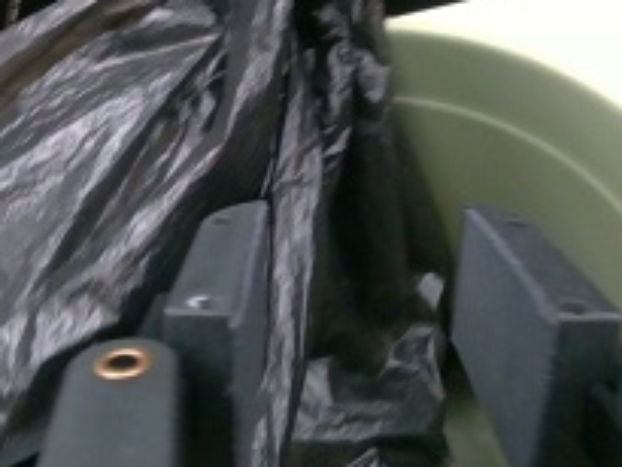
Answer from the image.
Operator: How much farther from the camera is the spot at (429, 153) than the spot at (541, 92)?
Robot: 4.1cm.
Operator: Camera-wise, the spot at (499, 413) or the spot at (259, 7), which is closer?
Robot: The spot at (499, 413).
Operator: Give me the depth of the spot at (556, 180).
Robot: 23.1cm.
